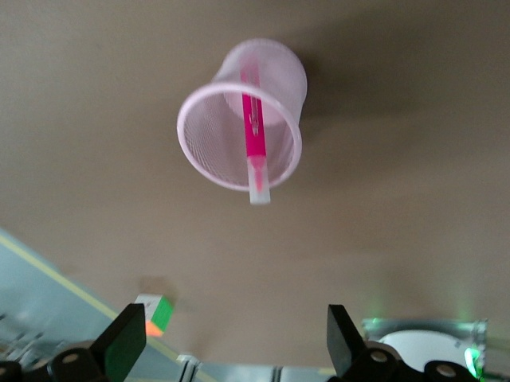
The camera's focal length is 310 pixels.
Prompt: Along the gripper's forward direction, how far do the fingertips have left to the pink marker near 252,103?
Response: 8.4 cm

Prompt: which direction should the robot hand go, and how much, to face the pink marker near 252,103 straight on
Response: Right: 0.6 cm and up: 12.5 cm

